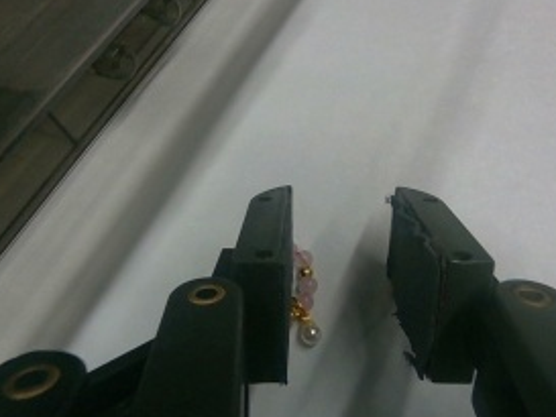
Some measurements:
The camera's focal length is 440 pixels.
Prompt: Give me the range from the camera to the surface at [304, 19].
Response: 6.4 inches.

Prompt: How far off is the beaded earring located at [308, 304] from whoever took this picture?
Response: 4.3 inches.

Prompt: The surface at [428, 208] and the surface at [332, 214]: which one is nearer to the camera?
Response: The surface at [428, 208].

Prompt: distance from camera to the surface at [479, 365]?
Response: 2.6 inches.

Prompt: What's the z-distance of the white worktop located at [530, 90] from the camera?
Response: 5.2 inches.

